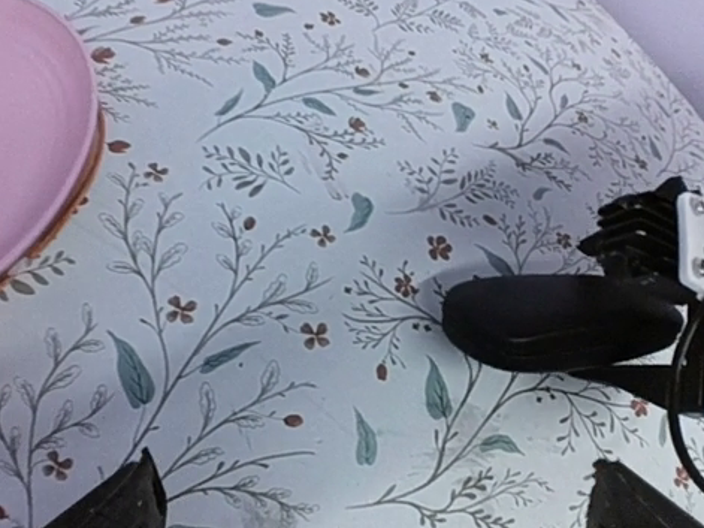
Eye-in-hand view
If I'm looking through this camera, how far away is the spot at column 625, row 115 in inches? 18.1
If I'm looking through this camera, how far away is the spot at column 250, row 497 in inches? 7.5
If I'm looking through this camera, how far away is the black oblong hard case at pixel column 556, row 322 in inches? 9.1
